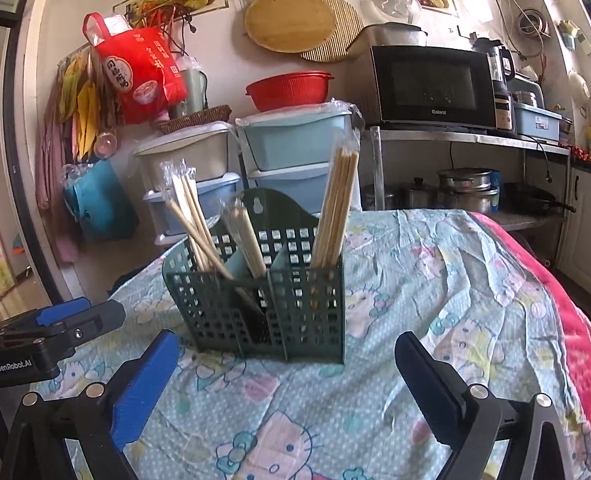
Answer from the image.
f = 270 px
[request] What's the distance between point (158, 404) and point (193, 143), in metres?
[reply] About 0.723 metres, straight-line.
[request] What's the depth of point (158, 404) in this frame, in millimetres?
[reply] I'd estimate 204 millimetres.
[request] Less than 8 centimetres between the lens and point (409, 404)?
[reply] nope
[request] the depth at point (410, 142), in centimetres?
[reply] 109.0 centimetres, roughly.
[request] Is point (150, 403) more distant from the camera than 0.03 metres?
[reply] yep
